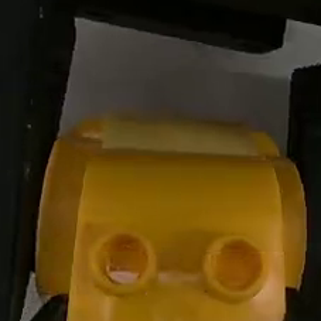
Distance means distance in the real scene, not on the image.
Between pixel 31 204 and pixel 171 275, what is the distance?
31 millimetres

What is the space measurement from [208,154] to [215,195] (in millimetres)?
11

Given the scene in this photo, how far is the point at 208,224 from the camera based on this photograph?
87 millimetres

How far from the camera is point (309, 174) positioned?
0.415 ft

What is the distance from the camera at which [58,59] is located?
98mm

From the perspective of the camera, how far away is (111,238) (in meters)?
0.084

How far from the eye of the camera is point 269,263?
0.280 feet

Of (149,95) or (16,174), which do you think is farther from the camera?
(149,95)

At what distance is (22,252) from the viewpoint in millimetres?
102

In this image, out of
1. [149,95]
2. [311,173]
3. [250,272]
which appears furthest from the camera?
[149,95]

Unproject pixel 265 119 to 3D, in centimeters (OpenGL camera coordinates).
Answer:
(3.0, 1.2, -15.7)

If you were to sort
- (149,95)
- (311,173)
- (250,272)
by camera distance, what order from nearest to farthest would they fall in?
(250,272), (311,173), (149,95)

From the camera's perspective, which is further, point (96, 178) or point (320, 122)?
point (320, 122)

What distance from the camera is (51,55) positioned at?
0.300 ft

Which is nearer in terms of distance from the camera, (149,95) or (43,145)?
(43,145)

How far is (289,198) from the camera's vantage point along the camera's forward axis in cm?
9.4

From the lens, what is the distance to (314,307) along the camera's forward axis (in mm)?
108

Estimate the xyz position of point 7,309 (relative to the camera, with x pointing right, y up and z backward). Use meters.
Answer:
(-0.029, -0.028, -0.106)

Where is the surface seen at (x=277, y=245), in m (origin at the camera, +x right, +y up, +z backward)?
(0.018, -0.013, -0.087)

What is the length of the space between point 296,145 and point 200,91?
0.120ft

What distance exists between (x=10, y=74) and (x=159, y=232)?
33 mm

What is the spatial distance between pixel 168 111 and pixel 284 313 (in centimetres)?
8.2

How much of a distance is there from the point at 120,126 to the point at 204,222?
0.096ft
